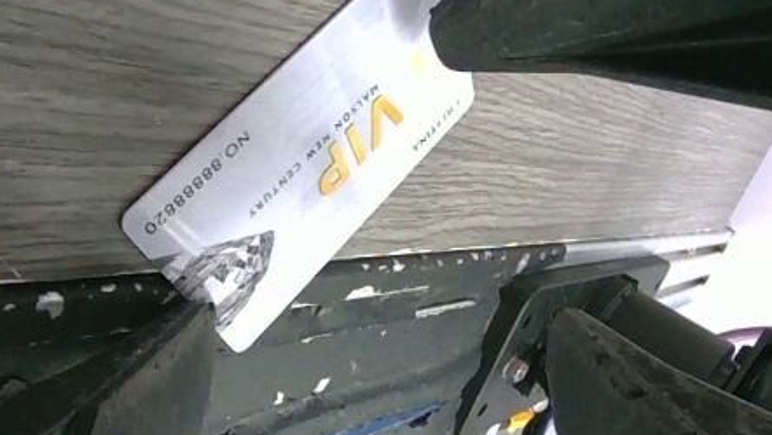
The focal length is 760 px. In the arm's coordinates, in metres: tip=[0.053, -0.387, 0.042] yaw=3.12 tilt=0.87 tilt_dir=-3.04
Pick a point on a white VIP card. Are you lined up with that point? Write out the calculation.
White VIP card: pixel (273, 189)
Where the gripper would land if lowered straight down: (278, 261)
Gap right in the picture ≈ 0.002 m
Gap up in the picture ≈ 0.019 m
Picture right, in the arm's axes = (cos(yaw), sin(yaw)) = (cos(3.12), sin(3.12)) = (-1.000, 0.022)
Picture up, in the arm's axes = (-sin(yaw), cos(yaw)) = (-0.022, -1.000)
Move = gap right * picture right + gap up * picture up = 0.002 * (-1.000, 0.022) + 0.019 * (-0.022, -1.000) = (-0.002, -0.019) m
Goal = tip + move = (0.053, -0.387) + (-0.002, -0.019) = (0.051, -0.406) m
Distance to move = sqrt((-0.002)^2 + (-0.019)^2) = 0.019 m
Lined up (within 0.02 m)? 0.019 < 0.02, so yes
